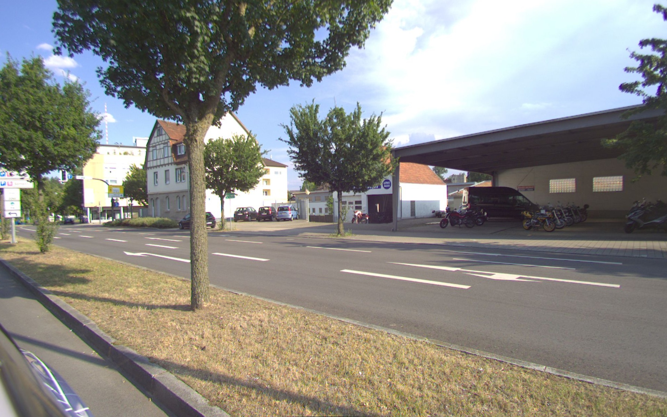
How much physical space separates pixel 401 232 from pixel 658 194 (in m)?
22.7

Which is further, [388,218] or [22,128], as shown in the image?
[388,218]

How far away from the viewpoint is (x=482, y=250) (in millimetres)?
12196

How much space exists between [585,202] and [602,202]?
1.17 metres

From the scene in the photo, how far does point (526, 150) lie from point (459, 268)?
60.8ft

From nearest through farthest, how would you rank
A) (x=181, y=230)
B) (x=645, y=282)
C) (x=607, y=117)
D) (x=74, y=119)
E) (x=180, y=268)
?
1. (x=645, y=282)
2. (x=180, y=268)
3. (x=74, y=119)
4. (x=607, y=117)
5. (x=181, y=230)

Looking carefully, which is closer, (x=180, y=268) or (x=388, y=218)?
(x=180, y=268)

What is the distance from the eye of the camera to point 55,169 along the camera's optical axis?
36.6ft

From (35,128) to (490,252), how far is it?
15.3m

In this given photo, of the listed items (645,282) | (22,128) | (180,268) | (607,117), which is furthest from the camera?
(607,117)

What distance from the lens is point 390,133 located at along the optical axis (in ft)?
62.0

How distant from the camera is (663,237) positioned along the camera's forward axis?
13.5 meters

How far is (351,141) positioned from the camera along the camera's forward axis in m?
17.4

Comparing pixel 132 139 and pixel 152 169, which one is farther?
pixel 132 139

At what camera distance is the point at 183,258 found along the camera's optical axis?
11382 millimetres

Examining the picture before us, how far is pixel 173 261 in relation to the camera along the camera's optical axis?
10616mm

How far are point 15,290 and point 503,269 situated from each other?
10511 mm

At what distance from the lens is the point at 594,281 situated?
264 inches

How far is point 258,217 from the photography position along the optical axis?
3561 centimetres

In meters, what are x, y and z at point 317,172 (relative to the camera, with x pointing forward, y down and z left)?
(19.92, -1.97, 0.64)

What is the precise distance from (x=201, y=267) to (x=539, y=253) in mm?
10399

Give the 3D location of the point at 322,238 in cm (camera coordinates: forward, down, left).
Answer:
(1902, 164, 30)

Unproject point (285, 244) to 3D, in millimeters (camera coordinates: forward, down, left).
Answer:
(15831, 1658, 1962)
